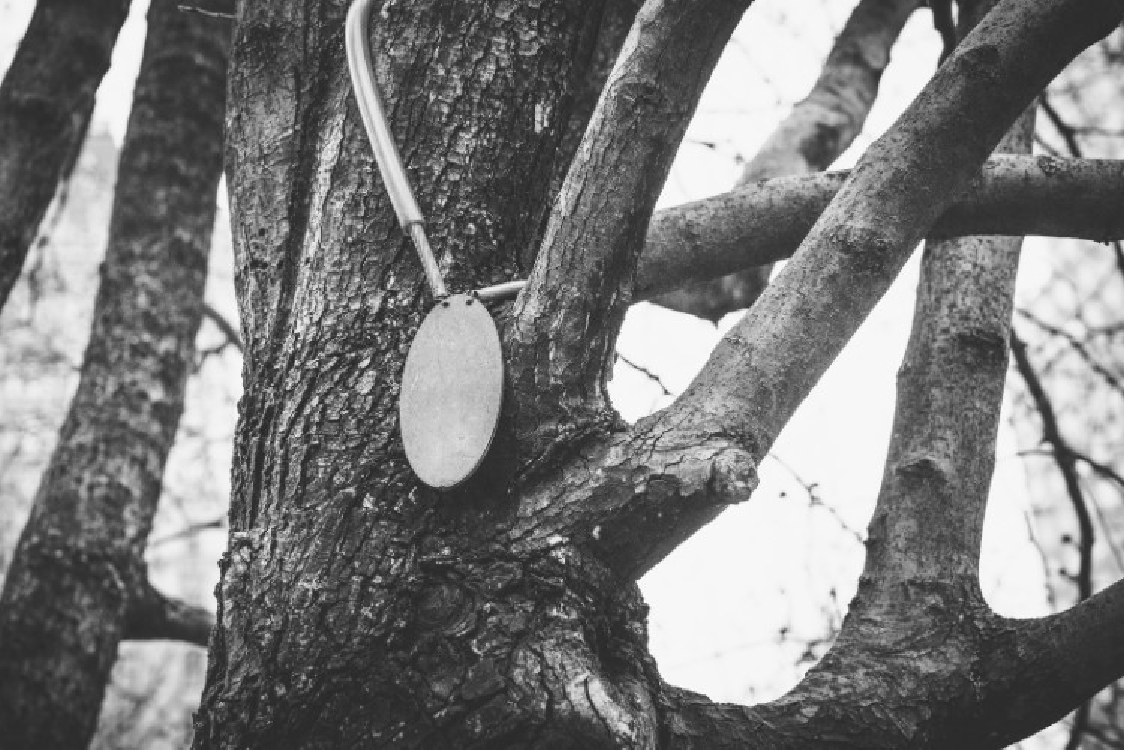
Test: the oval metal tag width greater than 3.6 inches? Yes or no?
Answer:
No.
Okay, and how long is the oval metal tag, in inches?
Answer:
4.7
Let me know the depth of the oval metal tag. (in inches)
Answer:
40.4
